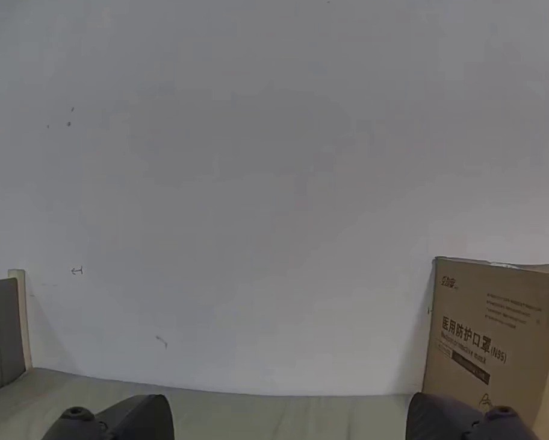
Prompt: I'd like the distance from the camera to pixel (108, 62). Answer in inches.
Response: 44.6 inches

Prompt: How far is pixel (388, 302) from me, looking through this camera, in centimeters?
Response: 107.8 centimeters

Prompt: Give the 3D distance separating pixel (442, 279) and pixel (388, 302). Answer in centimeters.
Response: 19.8 centimeters

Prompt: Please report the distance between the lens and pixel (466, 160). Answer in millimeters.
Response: 1097 millimeters

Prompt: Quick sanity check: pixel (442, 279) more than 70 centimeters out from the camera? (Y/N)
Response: Y

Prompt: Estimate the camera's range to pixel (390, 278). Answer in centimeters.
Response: 108.4 centimeters

